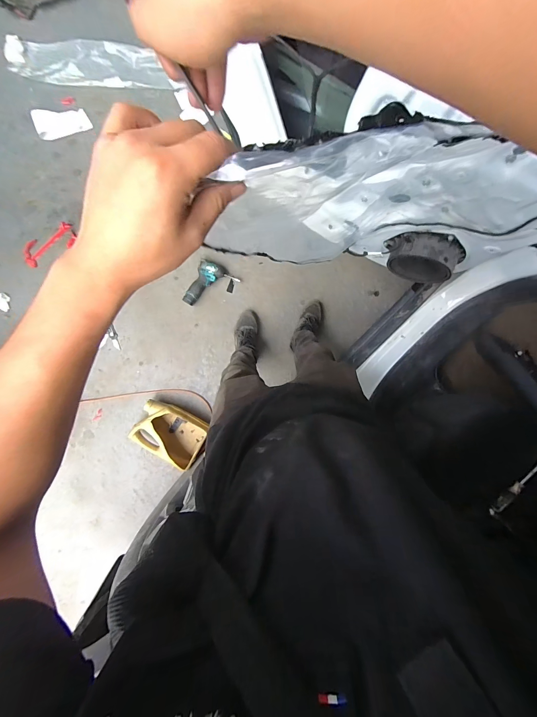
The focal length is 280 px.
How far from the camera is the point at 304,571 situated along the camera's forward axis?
230mm

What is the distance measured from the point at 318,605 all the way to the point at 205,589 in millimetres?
98

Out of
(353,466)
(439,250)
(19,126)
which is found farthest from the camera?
(19,126)

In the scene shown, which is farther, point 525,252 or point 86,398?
point 86,398

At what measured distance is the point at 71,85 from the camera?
3.862ft

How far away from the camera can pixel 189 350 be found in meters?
1.242

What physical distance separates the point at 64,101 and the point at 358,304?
4.959 feet

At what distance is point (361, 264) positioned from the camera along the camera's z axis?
4.262ft

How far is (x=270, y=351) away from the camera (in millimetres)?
1309

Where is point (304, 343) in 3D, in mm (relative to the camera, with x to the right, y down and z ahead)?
(137, -57, 1073)

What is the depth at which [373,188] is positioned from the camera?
24.80 inches

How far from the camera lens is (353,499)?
0.260 meters

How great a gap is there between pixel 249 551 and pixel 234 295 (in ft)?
3.669

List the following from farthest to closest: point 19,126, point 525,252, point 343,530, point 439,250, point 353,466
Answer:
point 19,126
point 525,252
point 439,250
point 353,466
point 343,530

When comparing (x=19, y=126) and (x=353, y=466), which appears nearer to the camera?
(x=353, y=466)

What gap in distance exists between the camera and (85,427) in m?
1.223

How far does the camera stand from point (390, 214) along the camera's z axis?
2.112 ft

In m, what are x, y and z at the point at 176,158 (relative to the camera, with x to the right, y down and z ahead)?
(-0.052, -0.112, 0.159)

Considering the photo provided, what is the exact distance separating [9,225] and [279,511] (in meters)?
1.652

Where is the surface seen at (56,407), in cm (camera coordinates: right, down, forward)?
(-15.6, 3.6, 20.8)

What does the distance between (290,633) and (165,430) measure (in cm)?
114.1

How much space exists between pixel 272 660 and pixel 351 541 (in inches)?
3.72

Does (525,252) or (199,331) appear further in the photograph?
(199,331)
